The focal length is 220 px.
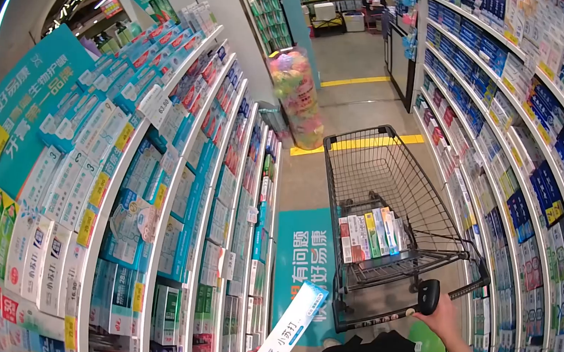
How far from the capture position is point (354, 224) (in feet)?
3.33

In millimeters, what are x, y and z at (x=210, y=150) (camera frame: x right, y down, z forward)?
(-346, -126, 1035)

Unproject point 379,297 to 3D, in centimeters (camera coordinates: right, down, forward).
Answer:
(64.8, 80.4, 121.8)

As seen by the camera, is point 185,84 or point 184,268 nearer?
point 184,268

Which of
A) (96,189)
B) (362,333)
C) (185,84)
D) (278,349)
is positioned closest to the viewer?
(278,349)

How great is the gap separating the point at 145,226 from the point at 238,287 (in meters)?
0.72

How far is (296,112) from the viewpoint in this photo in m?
1.72

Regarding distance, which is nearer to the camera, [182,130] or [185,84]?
[182,130]

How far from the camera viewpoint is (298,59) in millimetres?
1414

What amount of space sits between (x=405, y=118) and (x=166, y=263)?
2375mm

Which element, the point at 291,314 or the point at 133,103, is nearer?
the point at 291,314

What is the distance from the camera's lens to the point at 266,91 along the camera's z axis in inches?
68.74

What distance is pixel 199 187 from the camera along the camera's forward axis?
0.92m

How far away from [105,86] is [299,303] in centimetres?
85.7

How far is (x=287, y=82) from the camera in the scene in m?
1.49

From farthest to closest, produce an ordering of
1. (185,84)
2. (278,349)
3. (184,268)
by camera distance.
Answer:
(185,84), (184,268), (278,349)

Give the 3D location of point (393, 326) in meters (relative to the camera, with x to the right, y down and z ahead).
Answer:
(0.687, 0.925, 1.015)

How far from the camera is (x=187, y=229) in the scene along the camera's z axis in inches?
31.70

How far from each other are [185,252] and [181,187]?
25.2 cm

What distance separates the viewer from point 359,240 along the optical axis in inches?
39.74

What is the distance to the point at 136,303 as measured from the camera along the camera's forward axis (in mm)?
469

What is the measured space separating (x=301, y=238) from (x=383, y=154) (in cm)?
87.1

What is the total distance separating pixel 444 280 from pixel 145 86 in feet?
6.11
